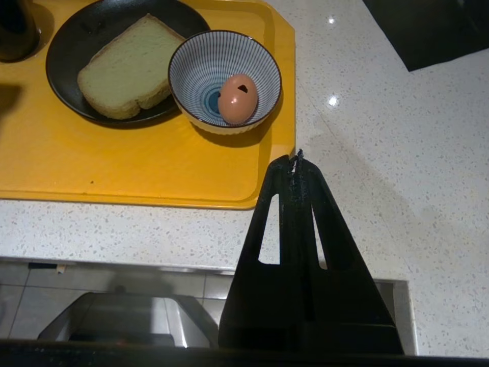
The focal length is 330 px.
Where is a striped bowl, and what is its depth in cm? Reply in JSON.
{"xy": [219, 54], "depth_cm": 35.8}
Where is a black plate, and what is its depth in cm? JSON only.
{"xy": [89, 29], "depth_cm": 42.0}
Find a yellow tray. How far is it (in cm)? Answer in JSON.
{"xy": [20, 149], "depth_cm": 37.0}
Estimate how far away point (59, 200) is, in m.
0.345
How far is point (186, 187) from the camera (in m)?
0.362
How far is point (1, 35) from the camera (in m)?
0.376
